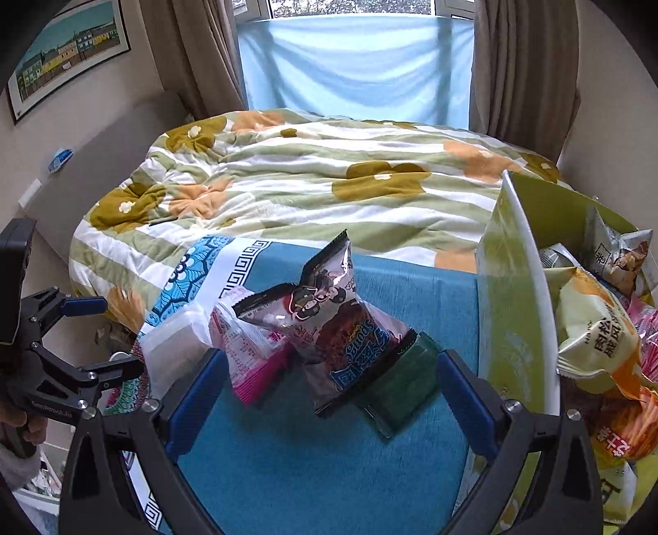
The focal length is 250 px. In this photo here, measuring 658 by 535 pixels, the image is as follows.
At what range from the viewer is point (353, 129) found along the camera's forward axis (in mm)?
839

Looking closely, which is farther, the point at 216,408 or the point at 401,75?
the point at 401,75

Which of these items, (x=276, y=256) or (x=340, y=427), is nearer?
(x=340, y=427)

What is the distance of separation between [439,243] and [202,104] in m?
1.465

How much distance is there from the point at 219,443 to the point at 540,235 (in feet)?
1.303

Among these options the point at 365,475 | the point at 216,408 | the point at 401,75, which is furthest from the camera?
the point at 401,75

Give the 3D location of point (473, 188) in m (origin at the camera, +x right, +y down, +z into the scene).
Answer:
(0.409, -0.262, 0.609)

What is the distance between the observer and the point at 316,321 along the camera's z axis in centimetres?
17.0

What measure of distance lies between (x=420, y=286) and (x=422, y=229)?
0.315 meters

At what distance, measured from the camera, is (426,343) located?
228 mm

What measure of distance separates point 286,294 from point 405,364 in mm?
128

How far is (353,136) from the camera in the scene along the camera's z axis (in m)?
0.806

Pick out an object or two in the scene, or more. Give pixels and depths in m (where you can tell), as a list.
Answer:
- floral quilt (309, 181): 0.718 m
- green cardboard box (510, 296)
- dark green packet (403, 383): 0.211 m
- purple bag (329, 325): 0.170 m

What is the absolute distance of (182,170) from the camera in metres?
0.810

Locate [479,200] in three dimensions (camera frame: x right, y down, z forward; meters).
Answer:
(0.404, -0.217, 0.577)

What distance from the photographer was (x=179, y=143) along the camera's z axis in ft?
2.762

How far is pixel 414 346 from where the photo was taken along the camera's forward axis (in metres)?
0.227

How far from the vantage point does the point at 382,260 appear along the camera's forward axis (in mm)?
296
